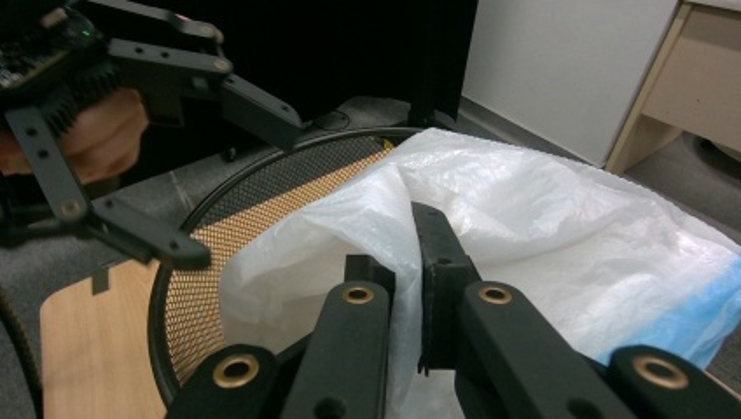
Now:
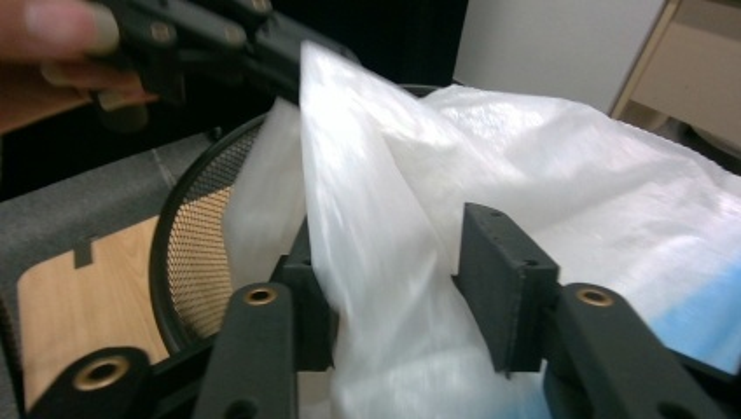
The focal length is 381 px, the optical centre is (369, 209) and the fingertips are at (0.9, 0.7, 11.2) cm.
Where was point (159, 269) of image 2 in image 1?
[158, 317]
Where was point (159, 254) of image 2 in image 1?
[159, 302]
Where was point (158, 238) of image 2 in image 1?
[158, 286]
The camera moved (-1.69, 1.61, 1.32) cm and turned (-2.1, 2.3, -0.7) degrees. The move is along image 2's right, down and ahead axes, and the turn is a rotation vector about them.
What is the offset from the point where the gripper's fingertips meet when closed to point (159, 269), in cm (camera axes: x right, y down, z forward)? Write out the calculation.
Same point in image 1: (158, 317)
Lens distortion: small
Corrected for the turn = (158, 317) rotated by (2.1, -2.3, 0.7) degrees = (138, 302)
Disparity in y = 302 - 269 = 33 px
Pixels from centre = 302 - 209 = 93 px
Depth = (focal length * move down - pixels from centre * move ahead) / disparity = (381 * 1.61 - 93 * 1.32) / 33 = (613.41 - 122.76) / 33 = 490.65 / 33 = 14.9 cm
Right of the camera = (x - centre x) * depth / focal length = (159 - 369) * 14.9 / 381 = -8.2 cm
Down from the camera = (y - centre y) * depth / focal length = (269 - 209) * 14.9 / 381 = 2.3 cm
Offset = (right, down, depth) - fingertips = (-8.2, 2.3, 14.9) - (0.9, 0.7, 11.2) = (-9.1, 1.6, 3.7) cm
Is that point where the fingertips would close? no
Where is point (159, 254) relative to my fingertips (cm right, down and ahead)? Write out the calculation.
Same point in image 1: (159, 302)
Lens distortion: small
Corrected for the turn = (159, 302) rotated by (2.1, -2.3, 0.7) degrees = (139, 287)
Disparity in y = 287 - 254 = 33 px
Pixels from centre = 287 - 209 = 78 px
Depth = (focal length * move down - pixels from centre * move ahead) / disparity = (381 * 1.61 - 78 * 1.32) / 33 = (613.41 - 102.96) / 33 = 510.45 / 33 = 15.5 cm
Right of the camera = (x - centre x) * depth / focal length = (159 - 369) * 15.5 / 381 = -8.5 cm
Down from the camera = (y - centre y) * depth / focal length = (254 - 209) * 15.5 / 381 = 1.8 cm
Offset = (right, down, depth) - fingertips = (-8.5, 1.8, 15.5) - (0.9, 0.7, 11.2) = (-9.4, 1.1, 4.3) cm
Is that point where the fingertips would close? no
